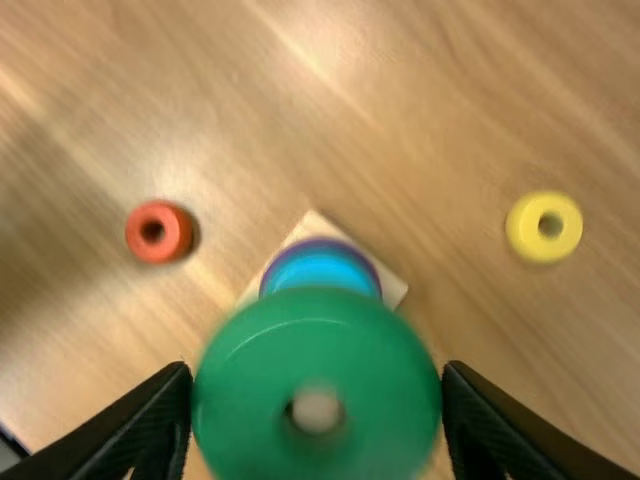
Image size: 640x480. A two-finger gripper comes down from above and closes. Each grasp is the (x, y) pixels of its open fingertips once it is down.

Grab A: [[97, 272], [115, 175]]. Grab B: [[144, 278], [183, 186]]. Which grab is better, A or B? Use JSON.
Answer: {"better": "B", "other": "misses"}

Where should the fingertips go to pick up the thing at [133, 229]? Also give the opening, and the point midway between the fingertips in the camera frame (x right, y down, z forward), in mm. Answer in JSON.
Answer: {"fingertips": [[162, 277], [165, 187]], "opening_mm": 63, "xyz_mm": [-105, -7, 272]}

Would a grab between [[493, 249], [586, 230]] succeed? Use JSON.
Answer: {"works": true}

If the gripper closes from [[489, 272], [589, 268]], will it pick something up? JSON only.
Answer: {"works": false, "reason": "slips"}

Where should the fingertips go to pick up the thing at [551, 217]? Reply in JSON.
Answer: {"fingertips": [[535, 180], [539, 274]]}

